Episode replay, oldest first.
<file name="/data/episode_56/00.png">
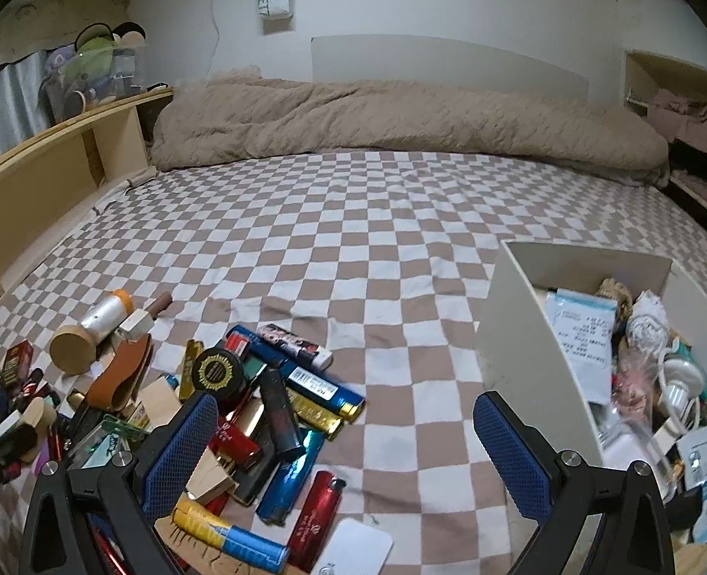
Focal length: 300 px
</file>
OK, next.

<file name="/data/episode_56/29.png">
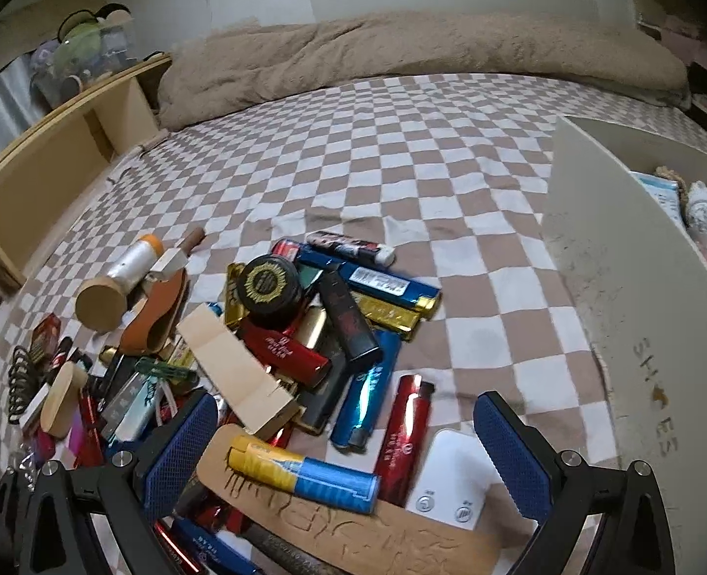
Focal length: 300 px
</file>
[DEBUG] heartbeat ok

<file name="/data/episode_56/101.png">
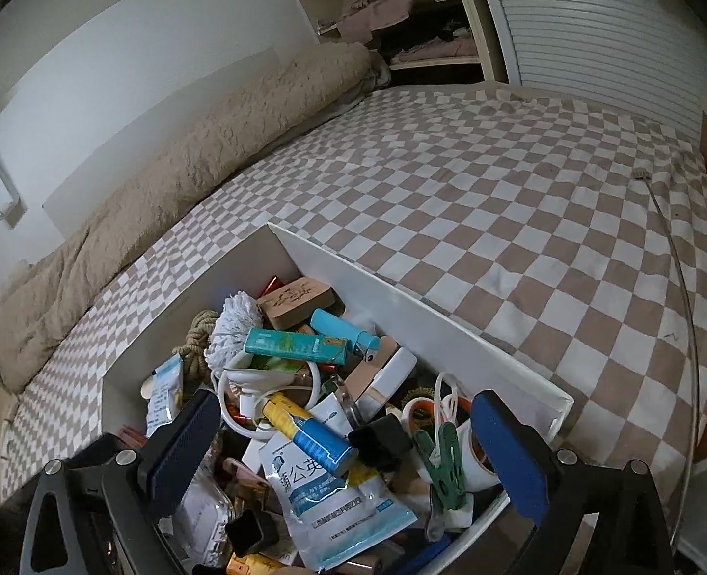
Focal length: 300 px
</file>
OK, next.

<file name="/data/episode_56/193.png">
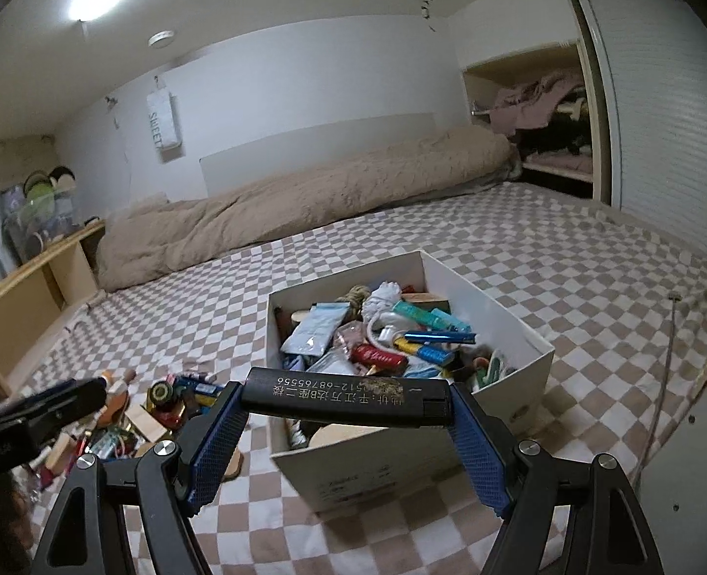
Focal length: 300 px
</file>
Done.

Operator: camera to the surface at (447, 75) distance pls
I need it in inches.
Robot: 49.0
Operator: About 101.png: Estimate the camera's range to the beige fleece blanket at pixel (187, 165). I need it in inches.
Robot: 29.8
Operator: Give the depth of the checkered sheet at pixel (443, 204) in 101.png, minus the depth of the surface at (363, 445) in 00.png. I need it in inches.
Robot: 7.6
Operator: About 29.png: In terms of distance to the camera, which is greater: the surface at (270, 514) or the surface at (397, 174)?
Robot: surface at (397, 174)
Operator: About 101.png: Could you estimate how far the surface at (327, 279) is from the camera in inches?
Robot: 10.8
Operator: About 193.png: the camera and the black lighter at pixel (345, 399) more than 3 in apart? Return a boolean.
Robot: True
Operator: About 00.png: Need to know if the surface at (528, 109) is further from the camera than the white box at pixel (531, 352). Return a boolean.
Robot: True
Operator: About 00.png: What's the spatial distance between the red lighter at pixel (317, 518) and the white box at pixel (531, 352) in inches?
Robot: 6.8
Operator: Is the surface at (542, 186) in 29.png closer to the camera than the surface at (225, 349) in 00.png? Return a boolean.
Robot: False
